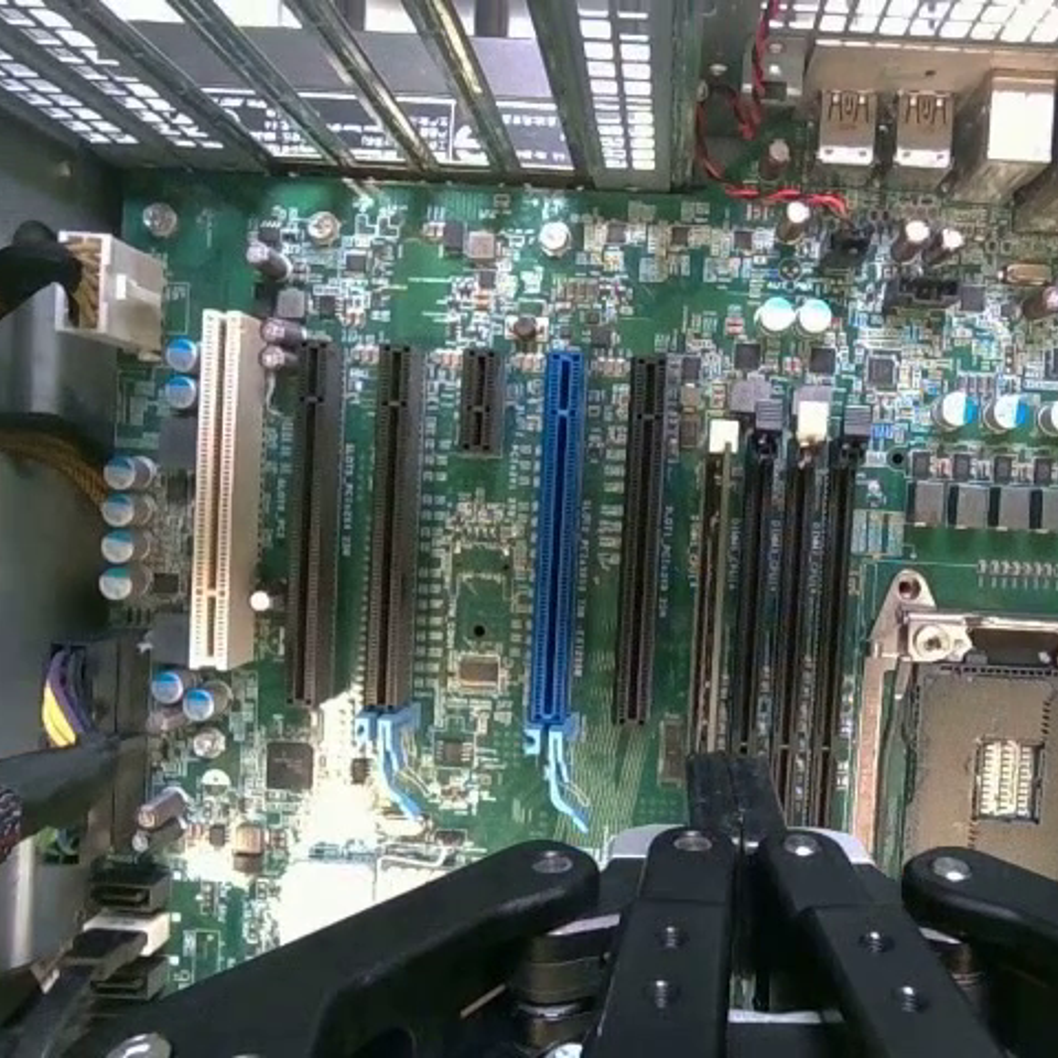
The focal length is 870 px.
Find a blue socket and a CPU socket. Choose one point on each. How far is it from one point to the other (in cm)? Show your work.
Blue socket: pixel (558, 541), depth ~ 21.2 cm
CPU socket: pixel (1010, 759), depth ~ 21.7 cm
Difference in the image plane ~ 12.5 cm
Depth difference = 21.7 - 21.2 = 0.5 cm
Straight-line distance = sqrt(difference in the image plane**2 + depth difference**2) = sqrt(12.5**2 + 0.5**2) = 12.5 cm
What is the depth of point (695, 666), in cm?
21.6
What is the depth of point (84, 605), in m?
0.215
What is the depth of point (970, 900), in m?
0.097
